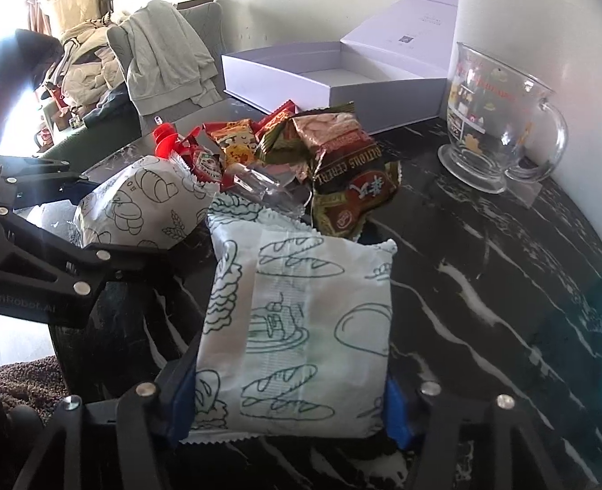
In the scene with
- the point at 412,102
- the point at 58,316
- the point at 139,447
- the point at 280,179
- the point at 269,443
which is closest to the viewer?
the point at 139,447

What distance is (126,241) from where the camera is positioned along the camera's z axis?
0.429ft

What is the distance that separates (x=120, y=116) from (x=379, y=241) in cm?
97.9

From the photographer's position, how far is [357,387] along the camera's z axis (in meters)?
0.08

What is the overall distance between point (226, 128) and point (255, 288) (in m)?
0.16

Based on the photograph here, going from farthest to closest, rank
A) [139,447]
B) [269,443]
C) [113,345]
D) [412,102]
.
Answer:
[412,102] > [113,345] > [269,443] > [139,447]

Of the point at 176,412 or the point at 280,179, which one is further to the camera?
the point at 280,179

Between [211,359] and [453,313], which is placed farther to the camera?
[453,313]

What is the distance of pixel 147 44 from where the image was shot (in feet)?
1.95

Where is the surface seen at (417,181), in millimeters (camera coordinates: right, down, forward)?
(97, -53, 210)

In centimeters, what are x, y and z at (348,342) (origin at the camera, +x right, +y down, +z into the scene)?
(1.6, 3.2, 8.8)

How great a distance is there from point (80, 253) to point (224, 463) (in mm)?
112

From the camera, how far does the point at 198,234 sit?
171 mm

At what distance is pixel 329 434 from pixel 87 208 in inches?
7.01

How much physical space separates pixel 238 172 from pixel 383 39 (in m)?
0.38

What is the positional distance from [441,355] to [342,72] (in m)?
0.45

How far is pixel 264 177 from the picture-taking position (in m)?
0.17

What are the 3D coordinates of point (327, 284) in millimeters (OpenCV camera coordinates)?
(9, 14, 95)

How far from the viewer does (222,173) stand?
185 mm

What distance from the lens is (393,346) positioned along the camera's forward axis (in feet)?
0.41

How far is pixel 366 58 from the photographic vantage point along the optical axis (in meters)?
0.37

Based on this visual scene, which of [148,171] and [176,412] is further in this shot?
[148,171]

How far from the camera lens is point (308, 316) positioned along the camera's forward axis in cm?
9.0
